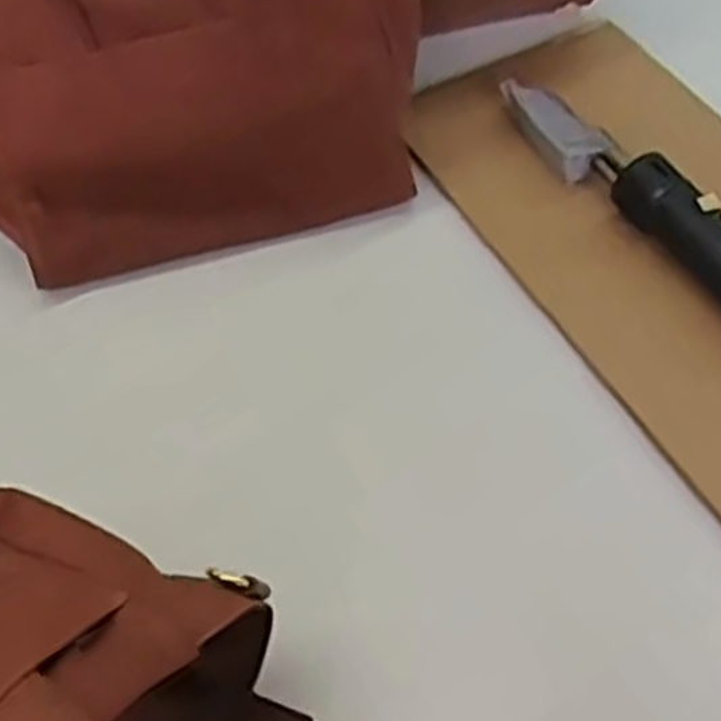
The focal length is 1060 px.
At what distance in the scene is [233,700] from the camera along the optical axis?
0.445 metres

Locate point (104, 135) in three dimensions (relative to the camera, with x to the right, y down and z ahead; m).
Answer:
(-0.146, -0.128, 0.616)

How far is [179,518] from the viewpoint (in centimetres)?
52.7

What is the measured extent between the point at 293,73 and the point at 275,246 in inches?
4.37

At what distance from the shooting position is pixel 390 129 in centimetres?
61.7

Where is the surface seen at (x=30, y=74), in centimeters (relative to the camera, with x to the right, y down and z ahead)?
(-18.2, -15.7, 60.0)

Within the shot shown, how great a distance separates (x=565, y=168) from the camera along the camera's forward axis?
2.144ft

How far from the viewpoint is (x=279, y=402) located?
556 millimetres

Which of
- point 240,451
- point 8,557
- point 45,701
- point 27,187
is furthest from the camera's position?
point 27,187

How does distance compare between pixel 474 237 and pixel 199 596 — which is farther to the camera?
pixel 474 237

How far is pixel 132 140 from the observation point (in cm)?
61.9

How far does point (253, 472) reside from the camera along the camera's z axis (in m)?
0.538

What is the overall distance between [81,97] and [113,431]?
19.3 cm

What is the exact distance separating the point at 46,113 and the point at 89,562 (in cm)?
30.0

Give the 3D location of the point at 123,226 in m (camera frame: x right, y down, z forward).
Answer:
(-0.139, -0.078, 0.633)

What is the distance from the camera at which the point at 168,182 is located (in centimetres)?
63.1

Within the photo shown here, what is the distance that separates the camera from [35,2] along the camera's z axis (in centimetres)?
58.1

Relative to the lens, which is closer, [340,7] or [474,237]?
[340,7]

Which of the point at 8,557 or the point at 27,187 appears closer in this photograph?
the point at 8,557

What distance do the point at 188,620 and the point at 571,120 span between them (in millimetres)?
412

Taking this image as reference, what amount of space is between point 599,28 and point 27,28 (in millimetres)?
378

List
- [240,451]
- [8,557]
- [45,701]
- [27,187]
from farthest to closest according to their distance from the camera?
[27,187] → [240,451] → [8,557] → [45,701]

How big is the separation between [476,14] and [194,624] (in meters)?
0.511
